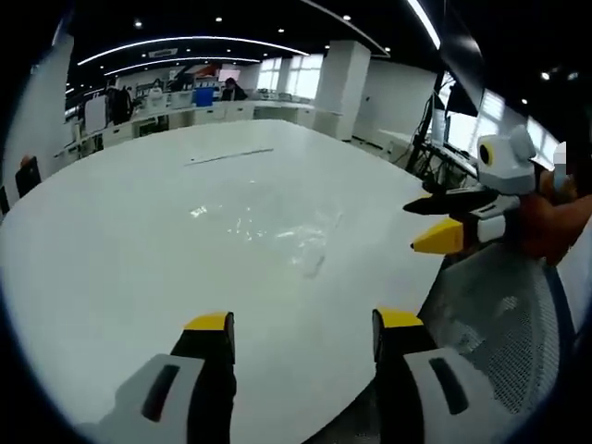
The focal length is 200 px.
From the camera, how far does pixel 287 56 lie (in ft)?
14.613

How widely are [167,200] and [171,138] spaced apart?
631 millimetres

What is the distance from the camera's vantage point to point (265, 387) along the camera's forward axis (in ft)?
0.426

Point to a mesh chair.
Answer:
[500,314]

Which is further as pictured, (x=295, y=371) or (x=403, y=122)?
(x=403, y=122)

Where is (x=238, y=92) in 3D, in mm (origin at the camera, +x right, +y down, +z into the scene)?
(-1249, -2595, 3078)

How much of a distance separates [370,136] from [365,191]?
460.6 centimetres

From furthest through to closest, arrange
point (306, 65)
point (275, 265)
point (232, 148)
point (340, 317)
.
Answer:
point (306, 65) → point (232, 148) → point (275, 265) → point (340, 317)

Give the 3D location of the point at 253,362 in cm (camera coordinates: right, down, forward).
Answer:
(-4.5, 13.2, 14.9)

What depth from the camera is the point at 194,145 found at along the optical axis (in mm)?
621

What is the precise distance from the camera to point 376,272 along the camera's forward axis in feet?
0.877

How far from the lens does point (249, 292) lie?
212mm

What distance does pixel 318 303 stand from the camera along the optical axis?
8.49 inches

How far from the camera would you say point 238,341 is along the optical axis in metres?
0.163

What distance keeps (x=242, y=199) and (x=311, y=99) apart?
4.747 m

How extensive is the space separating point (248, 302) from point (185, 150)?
24.52 inches

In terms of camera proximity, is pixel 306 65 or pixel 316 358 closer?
pixel 316 358

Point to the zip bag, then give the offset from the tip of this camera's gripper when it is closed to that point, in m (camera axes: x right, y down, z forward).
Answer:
(278,231), offset (-0.033, -0.039, 0.184)

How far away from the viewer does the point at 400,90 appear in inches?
131.30
